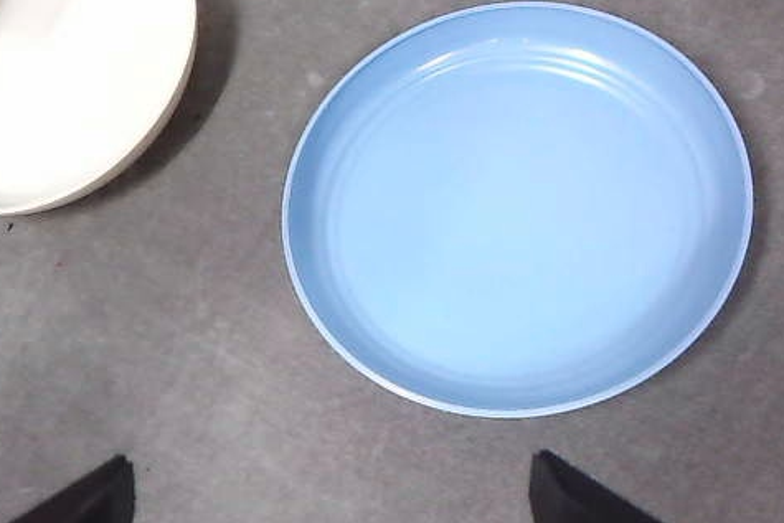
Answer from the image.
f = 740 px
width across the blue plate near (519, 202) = 0.200 metres
